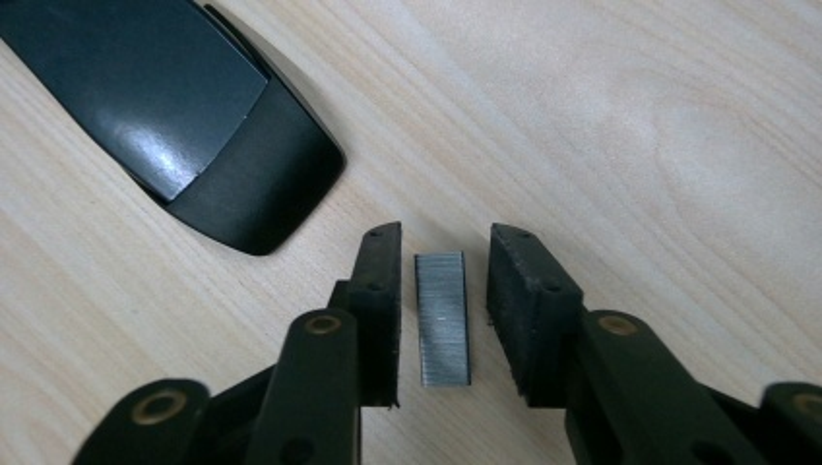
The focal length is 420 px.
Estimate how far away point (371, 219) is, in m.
0.119
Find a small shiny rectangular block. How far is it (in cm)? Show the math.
Position in the image: (441, 266)
Endpoints: (439, 255), (446, 384)
Span in the image = sqrt((446 - 439)**2 + (384 - 255)**2) = 129 px
Real span ~ 3.2 cm
Distance = focal length * real span / span in the image = 420 * 3.2 / 129 = 10.4 cm
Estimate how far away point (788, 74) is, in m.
0.106
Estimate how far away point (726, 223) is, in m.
0.107
